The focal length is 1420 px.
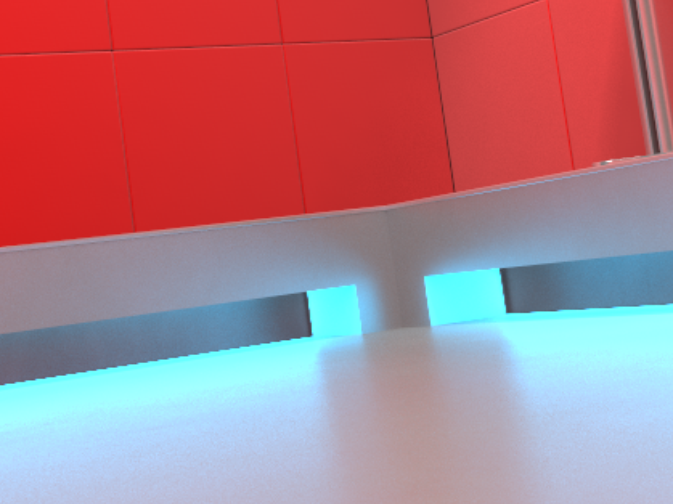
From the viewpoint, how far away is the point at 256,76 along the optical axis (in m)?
3.75

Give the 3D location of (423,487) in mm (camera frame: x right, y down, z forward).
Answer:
(54, 149, 931)

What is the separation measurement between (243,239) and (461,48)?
1400mm

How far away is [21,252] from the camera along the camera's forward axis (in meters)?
2.54

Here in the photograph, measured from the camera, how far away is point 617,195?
7.86 ft

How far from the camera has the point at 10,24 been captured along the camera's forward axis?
339cm

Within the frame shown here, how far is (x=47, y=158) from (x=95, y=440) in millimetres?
2050

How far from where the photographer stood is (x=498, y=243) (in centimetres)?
267

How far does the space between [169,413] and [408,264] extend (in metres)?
1.30

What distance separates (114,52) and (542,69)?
1100 millimetres

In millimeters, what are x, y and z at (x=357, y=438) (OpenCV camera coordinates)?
(17, 156, 1219)

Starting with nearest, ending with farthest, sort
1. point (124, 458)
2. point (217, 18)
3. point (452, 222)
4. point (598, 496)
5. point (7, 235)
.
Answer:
point (598, 496)
point (124, 458)
point (452, 222)
point (7, 235)
point (217, 18)

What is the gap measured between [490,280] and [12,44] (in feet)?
4.29

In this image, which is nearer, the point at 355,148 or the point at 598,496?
the point at 598,496

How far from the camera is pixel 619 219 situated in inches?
94.5

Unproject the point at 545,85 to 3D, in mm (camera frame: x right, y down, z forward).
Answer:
(537, -430, 3695)

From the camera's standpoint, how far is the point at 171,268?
2.70 metres

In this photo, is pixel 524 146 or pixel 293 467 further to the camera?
pixel 524 146

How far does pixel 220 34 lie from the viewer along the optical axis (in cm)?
370

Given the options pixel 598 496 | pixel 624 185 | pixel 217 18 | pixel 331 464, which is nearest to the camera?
pixel 598 496

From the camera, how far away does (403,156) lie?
3983mm

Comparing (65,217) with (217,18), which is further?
(217,18)

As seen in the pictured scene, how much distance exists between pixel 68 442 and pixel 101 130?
2.10m
